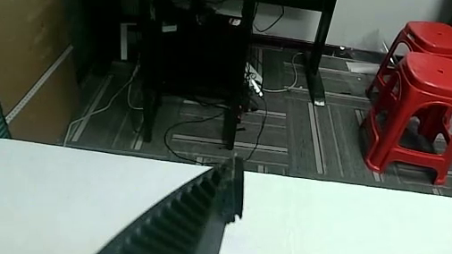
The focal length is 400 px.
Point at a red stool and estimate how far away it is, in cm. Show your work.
Position in the image: (434, 83)
Opposite edges: (400, 161), (443, 57)
Apparent span = sqrt((443 - 400)^2 + (161 - 57)^2) = 113 px
True span: about 46.5 cm
Depth = focal length * true span / apparent span = 400 * 46.5 / 113 = 164.6 cm
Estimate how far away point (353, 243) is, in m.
0.521
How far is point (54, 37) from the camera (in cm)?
152.1
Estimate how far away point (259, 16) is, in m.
2.288
